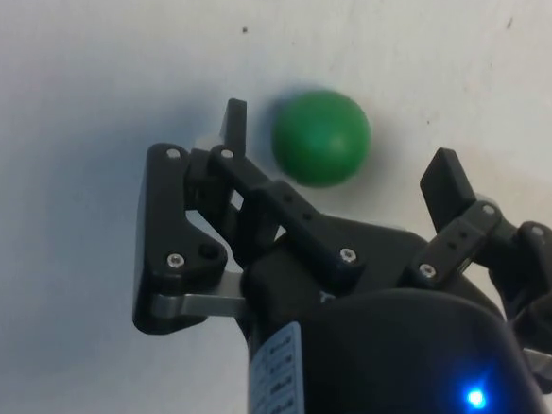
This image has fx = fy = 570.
Taking the spot at pixel (6,97) as the reference, how far behind it is the spot at pixel (123,329) in depth? Answer: Approximately 9 centimetres.
Between the spot at pixel (229,343) and the spot at pixel (163,111), which is nearer the lens? Answer: The spot at pixel (163,111).
dist the ball at (320,137) to the spot at pixel (123,329)? Answer: Approximately 19 centimetres.
